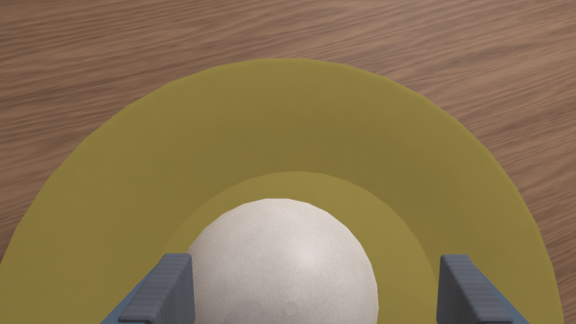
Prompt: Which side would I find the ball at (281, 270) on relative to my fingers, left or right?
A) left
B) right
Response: A

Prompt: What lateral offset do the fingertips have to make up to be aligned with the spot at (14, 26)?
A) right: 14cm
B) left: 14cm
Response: B

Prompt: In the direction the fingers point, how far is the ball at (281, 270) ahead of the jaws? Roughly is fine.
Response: 1cm

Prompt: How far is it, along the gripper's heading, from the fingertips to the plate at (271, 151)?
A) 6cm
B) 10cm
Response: B

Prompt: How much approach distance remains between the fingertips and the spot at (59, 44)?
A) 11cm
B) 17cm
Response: A

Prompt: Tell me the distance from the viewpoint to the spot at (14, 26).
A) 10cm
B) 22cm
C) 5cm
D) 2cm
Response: B

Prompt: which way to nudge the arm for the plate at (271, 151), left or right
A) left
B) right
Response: A

